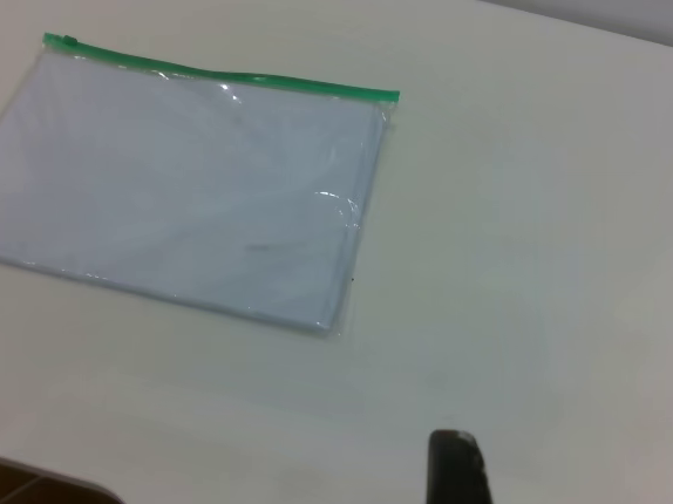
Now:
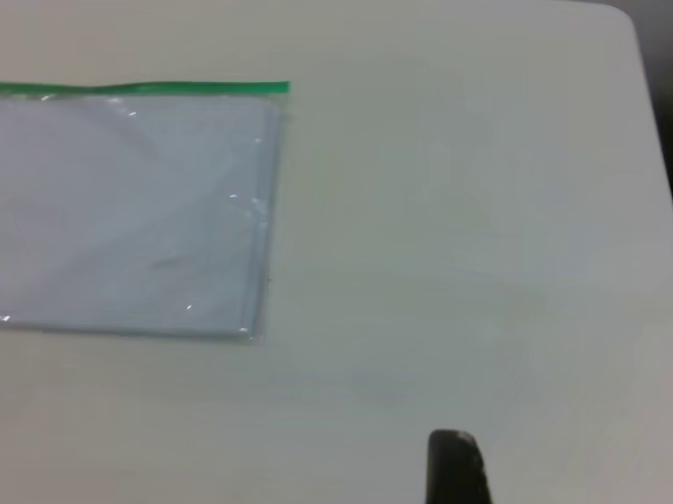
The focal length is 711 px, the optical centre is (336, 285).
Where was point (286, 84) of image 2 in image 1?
[397, 94]
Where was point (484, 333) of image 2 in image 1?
[561, 368]
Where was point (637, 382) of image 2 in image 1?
out of view
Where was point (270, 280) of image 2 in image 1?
[353, 281]
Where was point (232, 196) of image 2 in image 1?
[328, 194]
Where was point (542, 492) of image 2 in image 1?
out of view
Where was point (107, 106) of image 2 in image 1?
[220, 91]
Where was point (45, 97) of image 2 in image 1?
[159, 74]
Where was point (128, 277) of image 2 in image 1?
[218, 256]
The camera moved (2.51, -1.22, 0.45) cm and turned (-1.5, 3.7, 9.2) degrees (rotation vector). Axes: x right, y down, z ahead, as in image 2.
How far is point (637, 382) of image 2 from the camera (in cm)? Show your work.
Same point in image 1: out of view, so can't triangulate
Depth ≈ 48.2 cm
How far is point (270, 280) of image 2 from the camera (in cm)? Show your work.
Same point in image 1: (353, 281)
Lens distortion: small
With the camera's turn undone = (353, 281) rotated by (1.5, -3.7, -9.2) degrees = (305, 263)
Shift in x = 305 - 270 = 35 px
Pixels from centre = 305 - 336 = -31 px
Depth = (focal length * move right - pixels from centre * move ahead) / shift = (711 * 2.51 - (-31) * 0.45) / 35 = (1784.61 - (-13.95)) / 35 = 1798.56 / 35 = 51.4 cm
